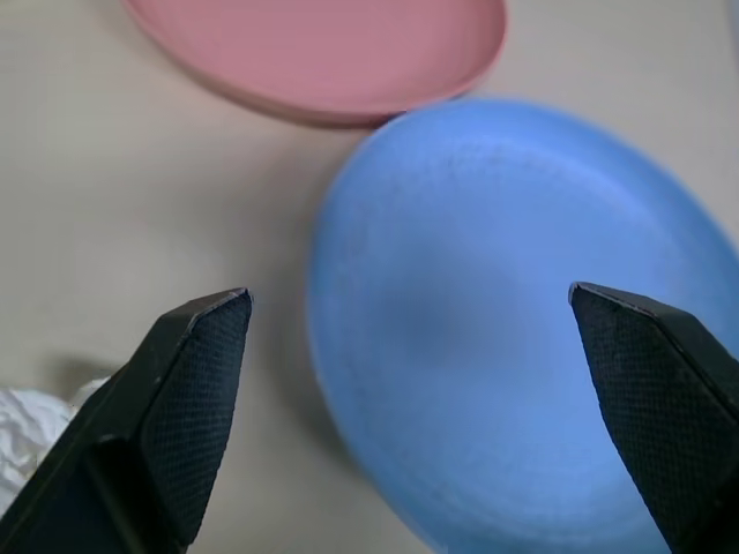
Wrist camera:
### Tell me the distance from the viewpoint to the point at column 353, row 208.
a: 18cm b: 9cm
a

### distance from camera to the point at column 538, row 522?
a: 16cm b: 50cm c: 28cm d: 9cm
a

### closer one? the point at column 516, row 394 / the point at column 701, row 493
a: the point at column 516, row 394 b: the point at column 701, row 493
b

### In this picture, how far from the camera is the point at column 90, row 343?
a: 15cm b: 31cm c: 8cm d: 63cm
a

### Quick check: how far is the point at column 701, row 493 from the point at column 353, row 208?
a: 7cm b: 10cm c: 14cm d: 20cm
c

### the depth at the point at column 682, row 215?
a: 23cm b: 13cm
a

### Tell me the distance from the viewpoint to the point at column 513, row 226.
a: 11cm b: 22cm
b

### How far apart, point to point, are the point at column 90, row 343 and the point at column 516, row 394?
a: 16cm b: 31cm
a

